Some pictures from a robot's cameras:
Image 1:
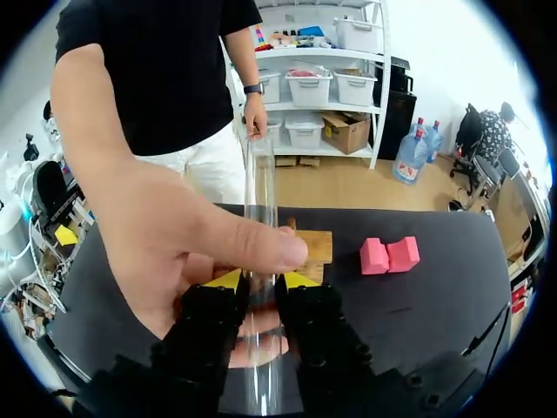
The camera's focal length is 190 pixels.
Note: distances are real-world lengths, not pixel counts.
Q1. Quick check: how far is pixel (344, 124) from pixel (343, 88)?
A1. 0.281 m

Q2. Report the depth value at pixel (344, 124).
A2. Roughly 1.184 m from the viewpoint.

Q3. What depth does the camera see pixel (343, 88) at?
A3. Estimated at 1.001 m.

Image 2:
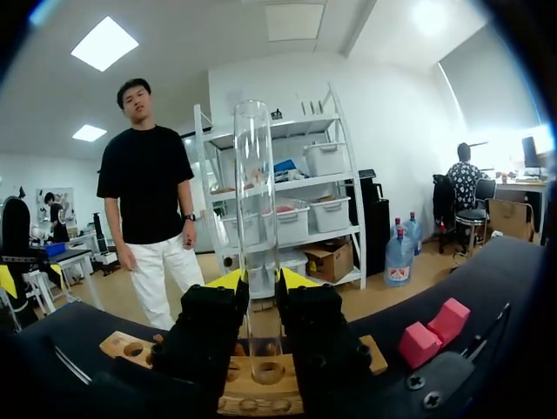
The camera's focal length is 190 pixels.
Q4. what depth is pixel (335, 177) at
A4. 1.271 m or so.

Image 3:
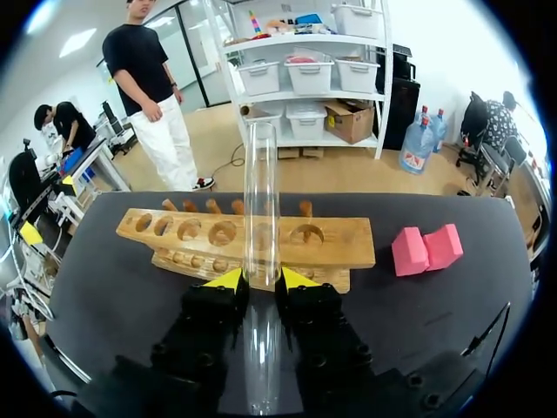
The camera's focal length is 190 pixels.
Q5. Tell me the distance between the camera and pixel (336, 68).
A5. Approximately 0.989 m.

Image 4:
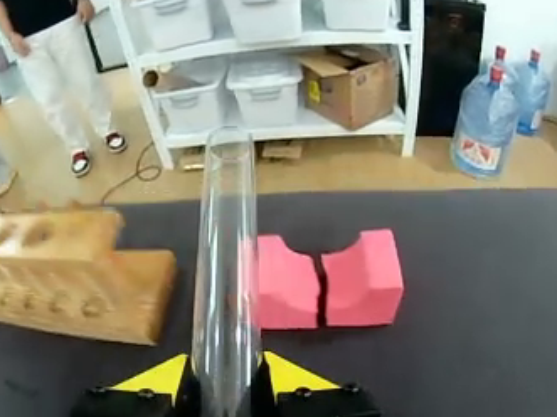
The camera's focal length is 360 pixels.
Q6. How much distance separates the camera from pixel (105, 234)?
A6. Around 0.156 m.

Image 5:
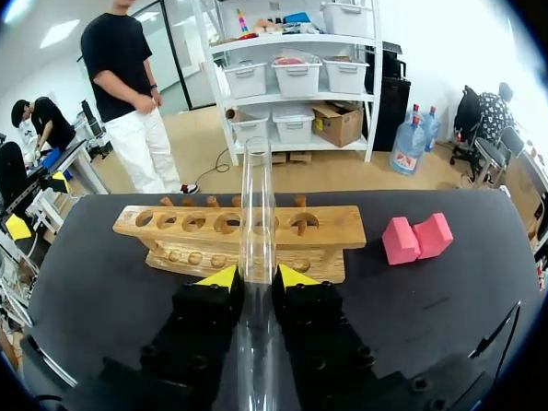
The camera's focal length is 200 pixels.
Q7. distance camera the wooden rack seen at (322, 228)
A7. 0.138 m from the camera.

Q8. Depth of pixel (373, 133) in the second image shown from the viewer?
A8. 1.656 m.

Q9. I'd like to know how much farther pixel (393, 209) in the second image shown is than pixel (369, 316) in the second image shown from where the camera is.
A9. Estimated 1.511 m.

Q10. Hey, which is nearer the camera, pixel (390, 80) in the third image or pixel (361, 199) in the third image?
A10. Pixel (361, 199) in the third image is the nearer one.

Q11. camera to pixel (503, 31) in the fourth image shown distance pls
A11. It's 1.476 m away.

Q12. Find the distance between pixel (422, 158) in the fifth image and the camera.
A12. 1.461 m from the camera.

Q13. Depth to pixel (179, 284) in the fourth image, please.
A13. About 0.234 m.

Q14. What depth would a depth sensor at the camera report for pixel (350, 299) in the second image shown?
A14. 1.231 m or so.

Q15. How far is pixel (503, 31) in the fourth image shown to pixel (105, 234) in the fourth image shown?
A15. About 2.122 m.

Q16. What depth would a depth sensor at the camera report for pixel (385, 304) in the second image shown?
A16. 1.024 m.

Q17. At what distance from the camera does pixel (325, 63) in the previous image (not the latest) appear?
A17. Roughly 1.338 m.

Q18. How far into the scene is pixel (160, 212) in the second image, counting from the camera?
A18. The depth is 0.877 m.

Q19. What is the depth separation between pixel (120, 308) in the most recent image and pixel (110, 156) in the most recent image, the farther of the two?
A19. Pixel (110, 156) in the most recent image sits 2.170 m further back.

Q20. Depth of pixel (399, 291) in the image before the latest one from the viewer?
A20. Close to 0.178 m.

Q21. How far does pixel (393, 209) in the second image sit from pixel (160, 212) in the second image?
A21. Roughly 2.152 m.

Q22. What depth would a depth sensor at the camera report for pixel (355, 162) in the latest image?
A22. Estimated at 1.504 m.

